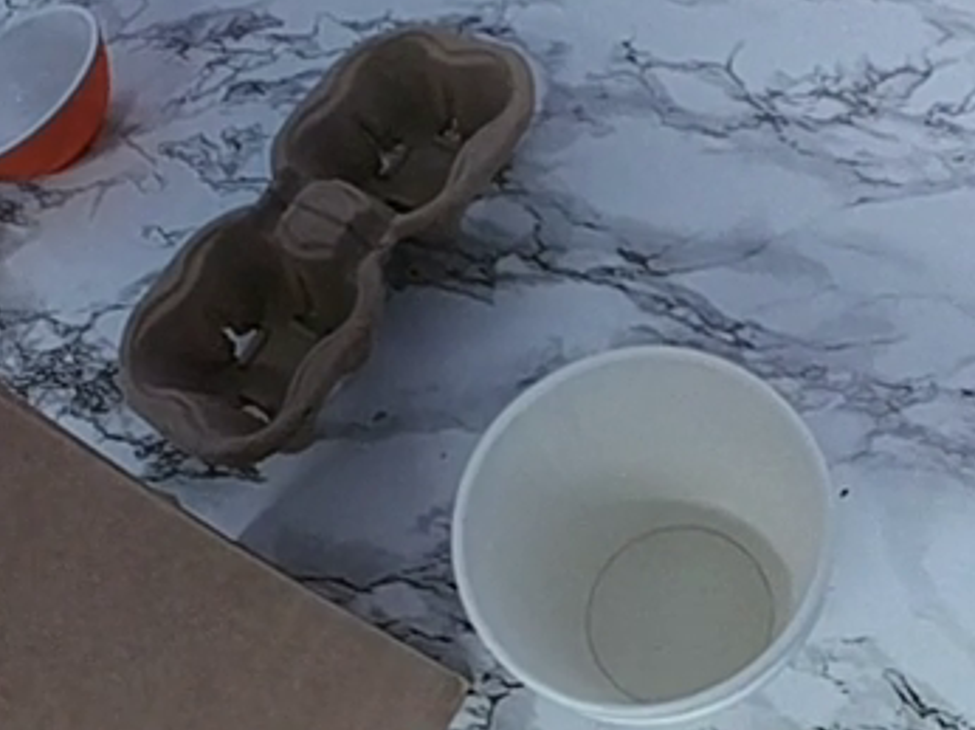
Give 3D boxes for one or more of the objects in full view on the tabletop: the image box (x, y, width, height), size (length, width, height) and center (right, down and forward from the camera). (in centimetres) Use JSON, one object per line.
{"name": "white paper cup", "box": [451, 347, 380, 377], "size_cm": [8.6, 8.5, 12.3], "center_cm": [5.1, 6.3, 27.2]}
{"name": "brown cardboard cup holder", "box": [121, 28, 414, 437], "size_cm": [21.0, 10.4, 4.9], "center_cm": [-6.0, -4.8, 40.7]}

